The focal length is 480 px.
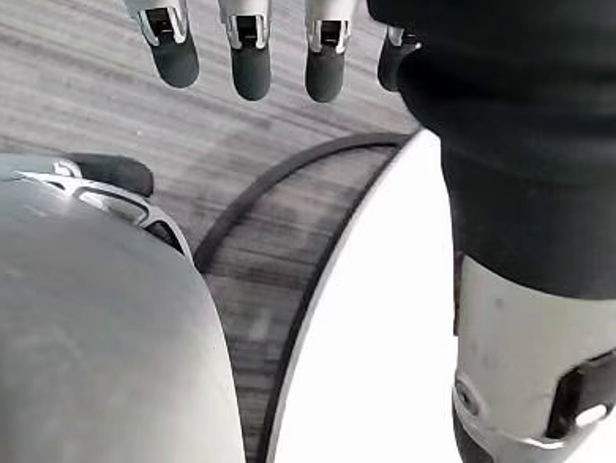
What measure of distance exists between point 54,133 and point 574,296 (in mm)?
569

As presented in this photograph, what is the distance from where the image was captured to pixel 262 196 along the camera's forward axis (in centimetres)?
61.7

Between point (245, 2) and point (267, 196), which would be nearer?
point (245, 2)

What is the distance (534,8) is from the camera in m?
0.052

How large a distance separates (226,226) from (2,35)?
32.1cm

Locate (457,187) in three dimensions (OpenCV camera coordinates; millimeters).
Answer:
(24, -7, 75)

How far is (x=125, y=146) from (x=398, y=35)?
0.474 m

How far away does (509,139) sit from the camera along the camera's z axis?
0.060 meters

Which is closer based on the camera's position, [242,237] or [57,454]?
[57,454]

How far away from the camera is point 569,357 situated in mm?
73

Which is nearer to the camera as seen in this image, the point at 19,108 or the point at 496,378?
the point at 496,378

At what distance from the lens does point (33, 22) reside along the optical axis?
1.699 ft

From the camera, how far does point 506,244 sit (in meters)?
0.069

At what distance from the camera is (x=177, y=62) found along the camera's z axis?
0.591 ft

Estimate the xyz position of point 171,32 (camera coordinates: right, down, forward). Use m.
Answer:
(-0.047, -0.069, 0.162)

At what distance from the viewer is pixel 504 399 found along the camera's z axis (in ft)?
0.263

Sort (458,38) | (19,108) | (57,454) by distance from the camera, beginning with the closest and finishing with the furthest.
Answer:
(458,38) → (57,454) → (19,108)

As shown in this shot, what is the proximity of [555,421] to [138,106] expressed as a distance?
565 millimetres

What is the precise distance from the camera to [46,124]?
0.521 m

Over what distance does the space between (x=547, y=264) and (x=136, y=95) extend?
56.9 cm

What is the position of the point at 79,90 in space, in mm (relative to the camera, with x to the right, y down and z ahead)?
(-259, -160, 533)

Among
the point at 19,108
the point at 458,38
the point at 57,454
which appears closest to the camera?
the point at 458,38
